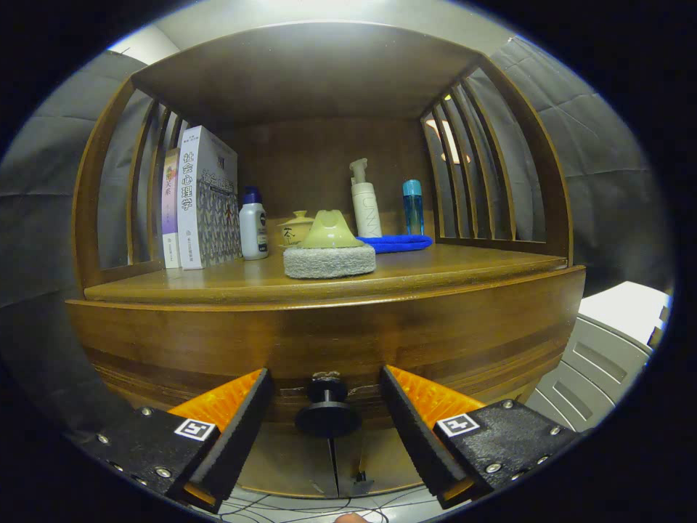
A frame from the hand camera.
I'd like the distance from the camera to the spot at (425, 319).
14.5 cm.
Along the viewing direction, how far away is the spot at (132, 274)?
21.9 cm.
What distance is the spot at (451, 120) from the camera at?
34.6 cm.
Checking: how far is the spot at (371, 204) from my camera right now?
41.6 cm.
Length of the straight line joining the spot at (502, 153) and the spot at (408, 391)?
36.2 cm.
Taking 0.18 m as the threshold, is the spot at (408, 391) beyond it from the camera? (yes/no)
No.
